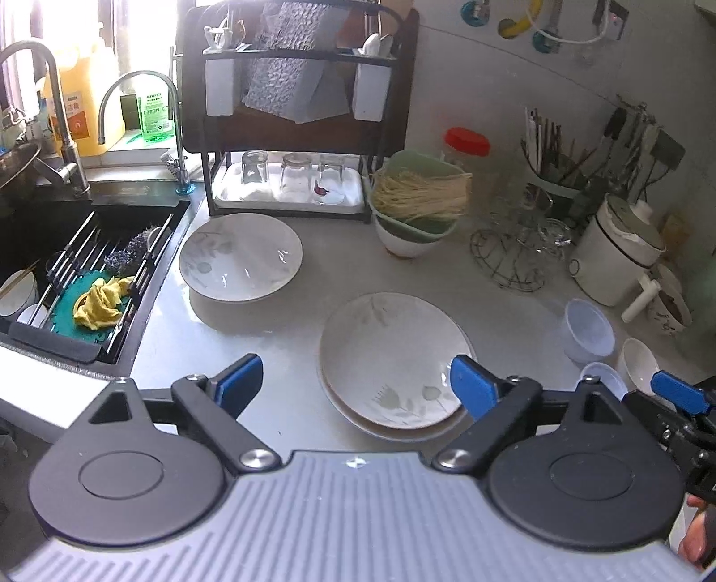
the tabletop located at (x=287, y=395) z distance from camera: 368mm
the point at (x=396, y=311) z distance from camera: 443mm
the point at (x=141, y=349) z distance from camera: 365mm
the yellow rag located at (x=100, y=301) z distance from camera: 441mm
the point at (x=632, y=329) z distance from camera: 544mm
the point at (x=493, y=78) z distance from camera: 534mm
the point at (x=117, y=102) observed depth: 574mm
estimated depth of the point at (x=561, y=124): 591mm
